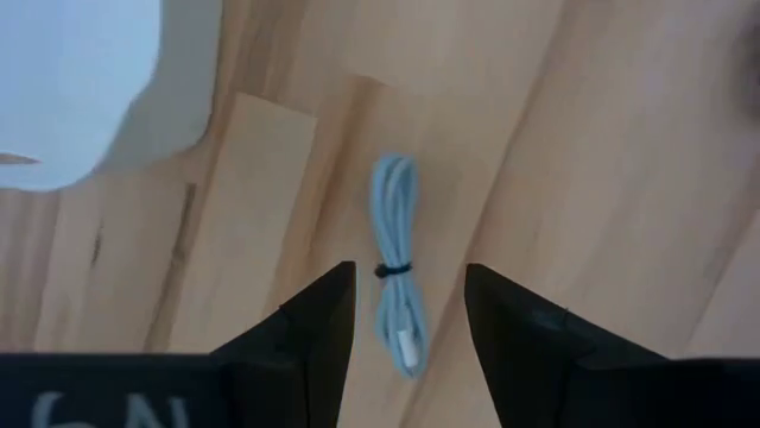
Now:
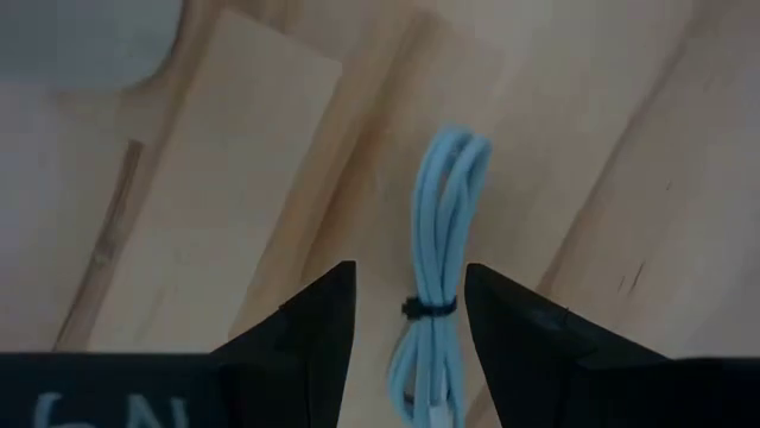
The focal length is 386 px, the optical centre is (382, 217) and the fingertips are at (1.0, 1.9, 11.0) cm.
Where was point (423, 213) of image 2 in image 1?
[375, 208]
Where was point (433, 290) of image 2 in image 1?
[392, 257]
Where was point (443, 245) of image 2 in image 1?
[393, 227]
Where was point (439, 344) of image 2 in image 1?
[401, 294]
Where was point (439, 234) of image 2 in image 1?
[390, 223]
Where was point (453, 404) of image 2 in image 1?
[419, 339]
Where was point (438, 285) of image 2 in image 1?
[395, 254]
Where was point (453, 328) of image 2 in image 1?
[410, 282]
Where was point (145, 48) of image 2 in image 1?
[192, 126]
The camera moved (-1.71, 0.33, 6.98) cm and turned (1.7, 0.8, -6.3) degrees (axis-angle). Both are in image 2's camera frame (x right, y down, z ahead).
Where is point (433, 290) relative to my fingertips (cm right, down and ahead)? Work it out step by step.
Same point in image 1: (392, 257)
Lens distortion: small
Without the rotation = (392, 257) rotated by (-1.7, -0.8, 6.3) degrees = (382, 269)
Shift in x = 382 - 433 = -51 px
Pixels from centre = 382 - 382 = 0 px
Depth = (focal length · move right - pixels from centre · move ahead) / shift = (386 · (-1.71) - 0 · 6.98) / (-51) = (-660.06 - 0) / (-51) = -660.06 / (-51) = 12.9 cm
Right of the camera = (x - centre x) · depth / focal length = (433 - 382) · 12.9 / 386 = 1.7 cm
Down from the camera = (y - centre y) · depth / focal length = (290 - 217) · 12.9 / 386 = 2.4 cm
Offset = (right, down, depth) - fingertips = (1.7, 2.4, 12.9) - (1.0, 1.9, 11.0) = (0.7, 0.5, 1.9) cm
Between the fingers? no
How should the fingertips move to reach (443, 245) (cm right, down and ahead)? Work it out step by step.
Same point in image 1: (393, 227)
Lens distortion: small
Without the rotation = (393, 227) rotated by (-1.7, -0.8, 6.3) degrees = (386, 239)
Shift in x = 386 - 443 = -57 px
Pixels from centre = 386 - 382 = 4 px
Depth = (focal length · move right - pixels from centre · move ahead) / shift = (386 · (-1.71) - 4 · 6.98) / (-57) = (-660.06 - 27.92) / (-57) = -687.98 / (-57) = 12.1 cm
Right of the camera = (x - centre x) · depth / focal length = (443 - 382) · 12.1 / 386 = 1.9 cm
Down from the camera = (y - centre y) · depth / focal length = (245 - 217) · 12.1 / 386 = 0.9 cm
Offset = (right, down, depth) - fingertips = (1.9, 0.9, 12.1) - (1.0, 1.9, 11.0) = (0.9, -1.0, 1.1) cm
Between the fingers? maybe
